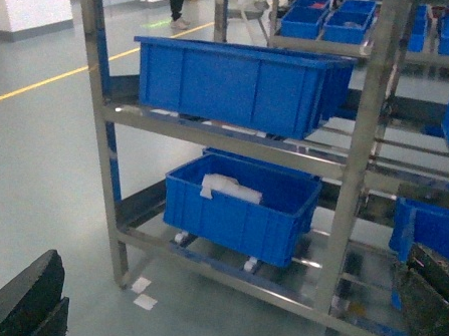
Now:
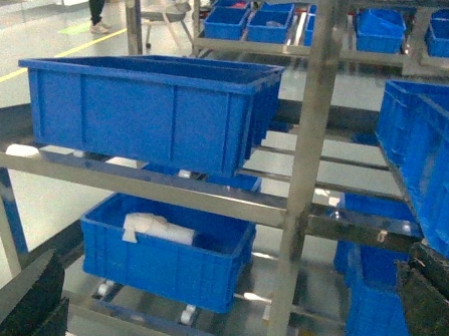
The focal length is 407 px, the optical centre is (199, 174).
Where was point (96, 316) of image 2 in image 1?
[173, 257]
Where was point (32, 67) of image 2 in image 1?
[145, 42]
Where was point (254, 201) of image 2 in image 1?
[319, 157]
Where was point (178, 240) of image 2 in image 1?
[247, 199]
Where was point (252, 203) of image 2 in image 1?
[317, 158]
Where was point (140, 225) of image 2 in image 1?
[216, 183]
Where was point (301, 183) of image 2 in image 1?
[362, 142]
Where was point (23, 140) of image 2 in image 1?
[130, 103]
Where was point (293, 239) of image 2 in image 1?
[350, 192]
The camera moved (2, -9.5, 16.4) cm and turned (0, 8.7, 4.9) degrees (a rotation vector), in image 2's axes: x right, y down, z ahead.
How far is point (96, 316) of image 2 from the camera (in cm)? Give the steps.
In image 1: (173, 257)
Lens distortion: small
Corrected for the turn = (173, 257) rotated by (0, -8.7, -4.9) degrees = (117, 263)
Shift in y = 263 - 316 = -53 px
Pixels from centre = 263 - 174 = 89 px
Depth = (focal length * move down - pixels from centre * move ahead) / shift = (407 * (-9.5) - 89 * 16.4) / (-53) = (-3866.5 - 1459.6) / (-53) = -5326.1 / (-53) = 100.5 cm
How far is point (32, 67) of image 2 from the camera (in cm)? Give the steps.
In image 1: (145, 42)
Lens distortion: small
Corrected for the turn = (145, 42) rotated by (0, -8.7, -4.9) degrees = (69, 45)
Shift in x = 69 - 32 = 37 px
Pixels from centre = 69 - 199 = -130 px
Depth = (focal length * move right - pixels from centre * move ahead) / shift = (407 * 2 - (-130) * 16.4) / 37 = (814 - (-2132)) / 37 = 2946 / 37 = 79.6 cm
